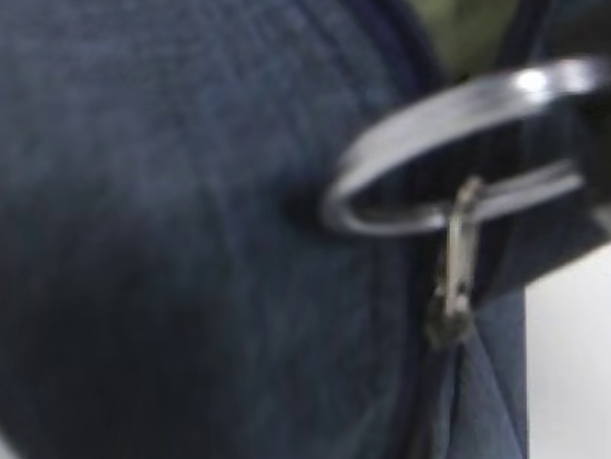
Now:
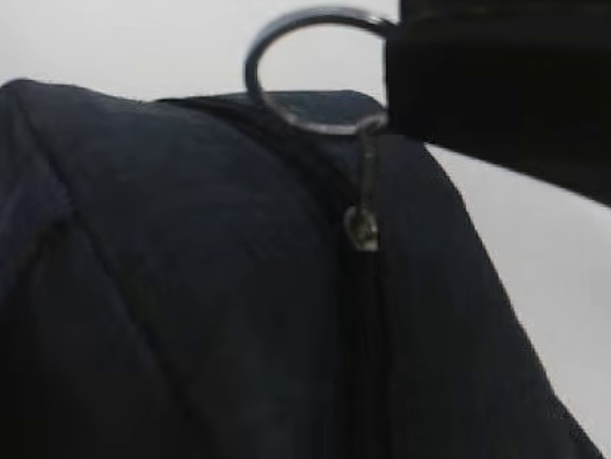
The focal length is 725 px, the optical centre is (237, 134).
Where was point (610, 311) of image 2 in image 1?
out of view
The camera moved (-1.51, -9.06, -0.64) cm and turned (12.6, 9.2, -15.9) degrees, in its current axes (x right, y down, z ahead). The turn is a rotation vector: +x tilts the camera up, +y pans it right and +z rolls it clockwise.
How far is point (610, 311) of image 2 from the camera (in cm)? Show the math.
Same point in image 1: out of view, so can't triangulate
Depth by eye ≈ 46.7 cm
